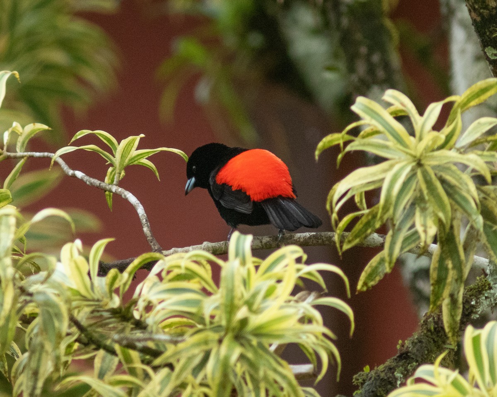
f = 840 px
I need the width of the thin twig at (101,186). Report lengths in cm. 0.6cm
Please report the distance between the lens and the dracaena plant at (118,155). Report lengths in cm. 77.9cm
What does the bare branch at (275,243) measure lengthwise in cm? 35.1cm
how big is the dracaena plant at (118,155) lengthwise
Report lengths in cm. 12.1cm
